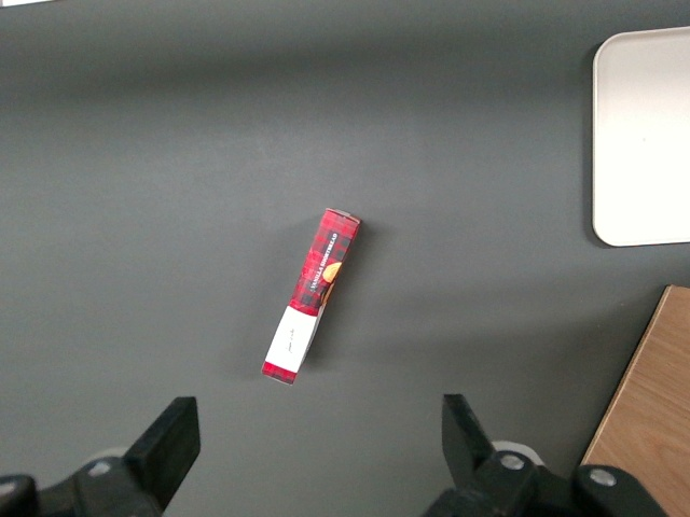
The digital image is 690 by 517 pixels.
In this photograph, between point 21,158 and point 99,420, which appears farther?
point 99,420

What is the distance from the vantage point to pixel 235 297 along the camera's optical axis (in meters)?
0.58

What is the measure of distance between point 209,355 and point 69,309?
0.21 metres

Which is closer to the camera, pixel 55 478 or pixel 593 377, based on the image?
pixel 593 377

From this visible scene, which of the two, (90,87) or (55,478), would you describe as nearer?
(90,87)

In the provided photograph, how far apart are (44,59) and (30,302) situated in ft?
1.07

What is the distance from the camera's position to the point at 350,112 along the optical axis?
0.54 m

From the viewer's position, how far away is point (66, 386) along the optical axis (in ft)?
1.98

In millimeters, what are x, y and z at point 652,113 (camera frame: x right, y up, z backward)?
(386, 191, -527)

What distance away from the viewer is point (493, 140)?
1.758 ft

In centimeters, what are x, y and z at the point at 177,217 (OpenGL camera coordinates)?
(-23.1, 6.4, -56.4)

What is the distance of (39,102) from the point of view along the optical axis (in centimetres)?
54.9

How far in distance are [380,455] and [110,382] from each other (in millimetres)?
405

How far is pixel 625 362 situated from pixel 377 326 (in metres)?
0.34

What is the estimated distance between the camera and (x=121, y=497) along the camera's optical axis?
8.7cm

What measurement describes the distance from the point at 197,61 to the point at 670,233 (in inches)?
25.79

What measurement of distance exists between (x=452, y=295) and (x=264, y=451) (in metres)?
0.35

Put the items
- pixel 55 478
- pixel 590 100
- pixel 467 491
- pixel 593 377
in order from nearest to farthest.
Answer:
pixel 467 491, pixel 590 100, pixel 593 377, pixel 55 478

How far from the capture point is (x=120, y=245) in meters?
0.57

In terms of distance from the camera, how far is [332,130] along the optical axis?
54.1 centimetres

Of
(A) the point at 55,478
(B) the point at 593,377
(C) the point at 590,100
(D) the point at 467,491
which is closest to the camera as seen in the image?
(D) the point at 467,491

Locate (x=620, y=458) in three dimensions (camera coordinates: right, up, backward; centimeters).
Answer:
(35.2, -25.1, -53.7)

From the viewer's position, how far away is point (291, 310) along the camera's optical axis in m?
0.49
